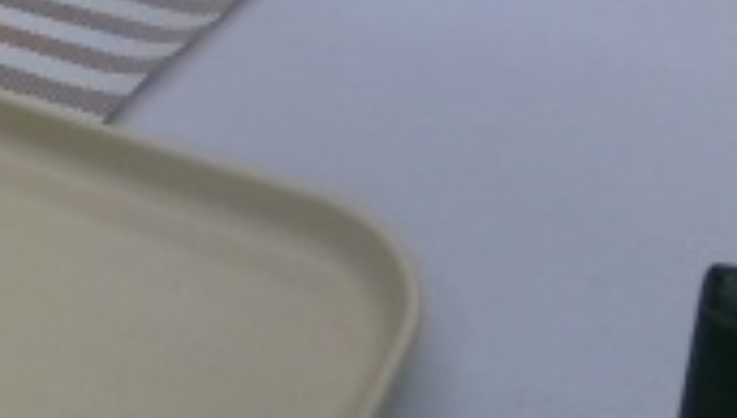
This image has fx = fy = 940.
- between pixel (239, 140) and pixel (484, 364) which is further from camera
= pixel (239, 140)
- How far from the camera would you say pixel (140, 260) is (centimeters)?
= 20.1
- Compare pixel (411, 295) with pixel (691, 230): which one is closer to the camera?
= pixel (411, 295)
- Does pixel (58, 114) fall at a range of less than 10 centimeters from the camera?
= No
